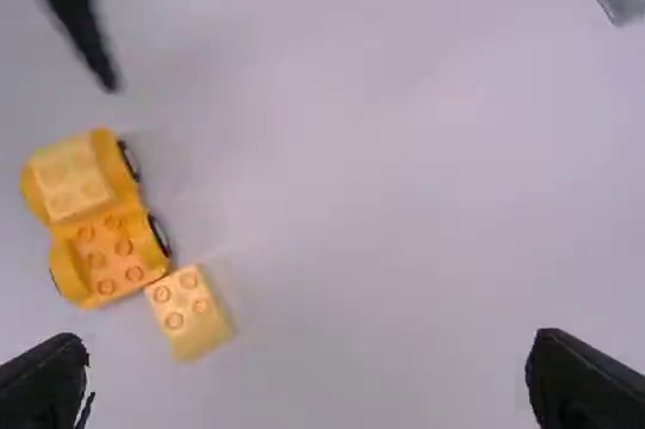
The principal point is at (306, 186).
Question: In centimeters, what are the coordinates of the car in a camera-aligned frame (x right, y down, z forward) whose origin is the gripper's fingertip point?
Answer: (-11.3, -0.5, 16.4)

